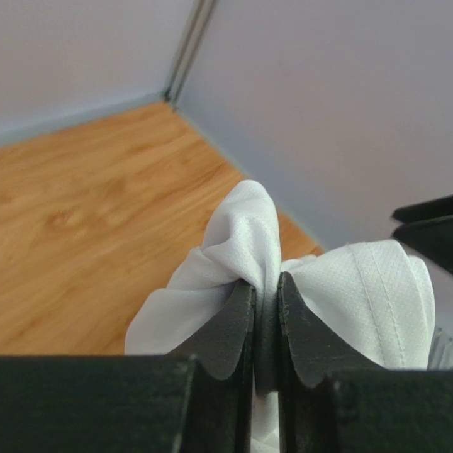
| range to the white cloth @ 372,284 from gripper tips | 0.038 m |
